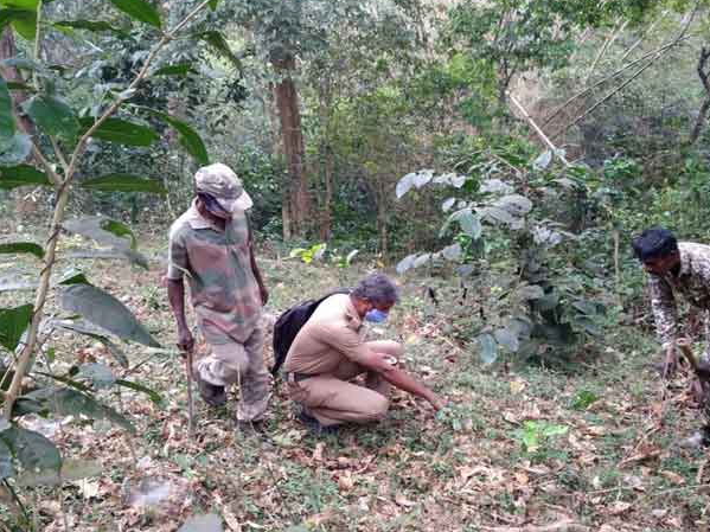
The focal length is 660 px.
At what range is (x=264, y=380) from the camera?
4323 millimetres

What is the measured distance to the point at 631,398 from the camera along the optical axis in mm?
5064

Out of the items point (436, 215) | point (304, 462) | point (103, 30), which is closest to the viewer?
point (103, 30)

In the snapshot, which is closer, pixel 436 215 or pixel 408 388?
pixel 408 388

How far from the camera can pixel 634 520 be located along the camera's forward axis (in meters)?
3.60

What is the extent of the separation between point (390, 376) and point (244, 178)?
318 inches

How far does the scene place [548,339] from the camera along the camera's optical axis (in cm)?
563

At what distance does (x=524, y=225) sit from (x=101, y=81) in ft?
16.5

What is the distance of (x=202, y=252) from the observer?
3997 mm

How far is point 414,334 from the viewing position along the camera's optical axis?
20.8ft

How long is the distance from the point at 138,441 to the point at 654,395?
3772 mm

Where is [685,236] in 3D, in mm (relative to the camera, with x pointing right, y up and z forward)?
(3994, 356, 8026)

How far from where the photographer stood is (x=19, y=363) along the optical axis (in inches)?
55.2

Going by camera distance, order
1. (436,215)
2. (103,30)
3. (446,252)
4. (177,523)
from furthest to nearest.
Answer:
(436,215) → (446,252) → (177,523) → (103,30)

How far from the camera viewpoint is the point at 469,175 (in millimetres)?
5541

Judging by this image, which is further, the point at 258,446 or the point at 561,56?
the point at 561,56

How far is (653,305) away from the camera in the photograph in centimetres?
426

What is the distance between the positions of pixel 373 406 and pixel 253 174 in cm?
806

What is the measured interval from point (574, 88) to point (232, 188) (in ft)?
40.3

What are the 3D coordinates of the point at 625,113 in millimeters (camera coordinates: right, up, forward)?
(5509, 3112, 13619)

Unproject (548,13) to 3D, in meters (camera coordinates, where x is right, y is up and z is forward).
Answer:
(3.01, 3.93, 10.46)

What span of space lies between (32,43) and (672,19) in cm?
1570

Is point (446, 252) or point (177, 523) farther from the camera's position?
point (446, 252)
